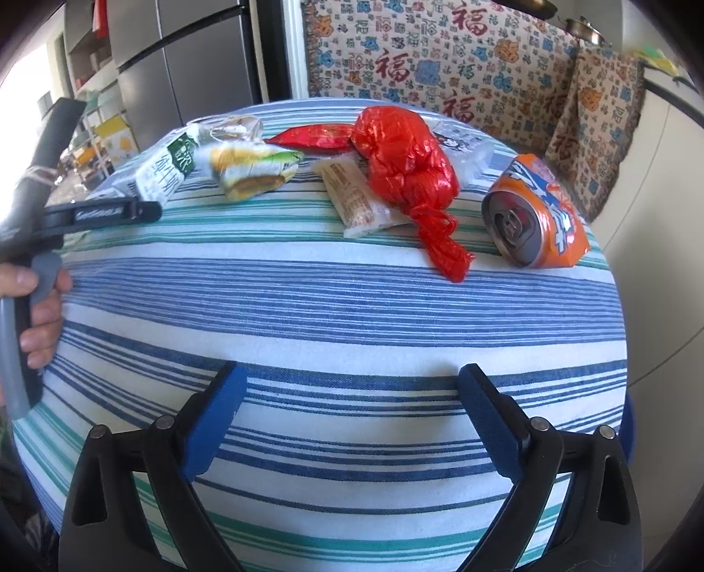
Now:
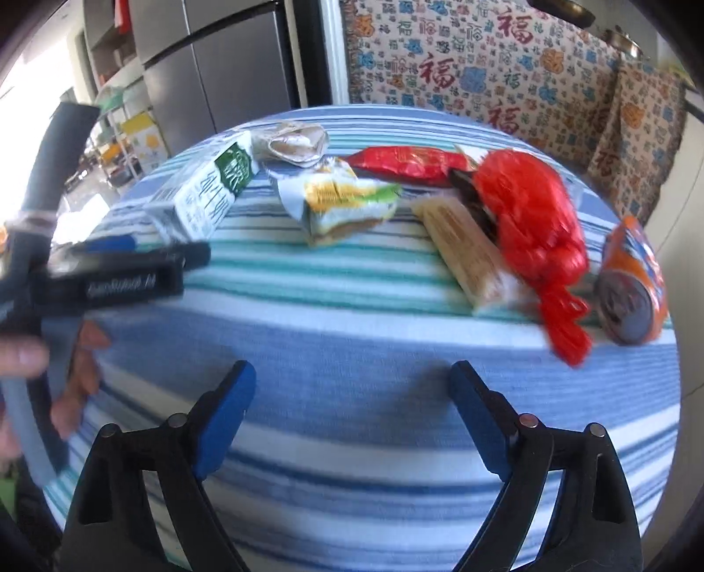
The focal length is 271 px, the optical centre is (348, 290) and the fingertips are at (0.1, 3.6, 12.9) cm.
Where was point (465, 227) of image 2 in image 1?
[347, 173]
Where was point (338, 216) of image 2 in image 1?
[237, 172]
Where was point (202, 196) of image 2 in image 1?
[157, 174]
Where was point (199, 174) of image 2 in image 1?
[155, 156]
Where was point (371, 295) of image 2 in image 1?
[268, 232]
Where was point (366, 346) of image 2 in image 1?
[255, 265]
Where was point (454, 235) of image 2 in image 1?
[338, 181]
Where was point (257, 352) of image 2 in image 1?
[178, 276]
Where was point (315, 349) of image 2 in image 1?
[217, 270]
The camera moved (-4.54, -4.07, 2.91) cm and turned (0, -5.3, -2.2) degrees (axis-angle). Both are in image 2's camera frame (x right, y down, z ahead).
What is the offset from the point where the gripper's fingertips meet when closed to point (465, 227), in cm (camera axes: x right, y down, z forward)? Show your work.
In image 1: (347, 173)
Lens distortion: too large to triangulate
Depth by eye: about 13.7 cm
Right of the camera: about 6.5 cm
Down from the camera: about -3.5 cm
Offset = (right, down, depth) - fingertips = (6.5, -3.5, 13.7) - (0.1, 3.6, 12.9) = (6.4, -7.1, 0.8) cm
Is that point where the fingertips would close? no
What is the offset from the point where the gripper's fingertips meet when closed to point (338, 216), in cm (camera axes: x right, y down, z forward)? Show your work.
In image 1: (237, 172)
Lens distortion: too large to triangulate
Depth by eye: about 13.5 cm
Right of the camera = (x - centre x) * depth / focal length = (338 - 348) * 13.5 / 271 = -0.5 cm
Down from the camera = (y - centre y) * depth / focal length = (216 - 290) * 13.5 / 271 = -3.7 cm
Offset = (right, down, depth) - fingertips = (-0.5, -3.7, 13.5) - (0.1, 3.6, 12.9) = (-0.6, -7.3, 0.6) cm
Is that point where the fingertips would close? no
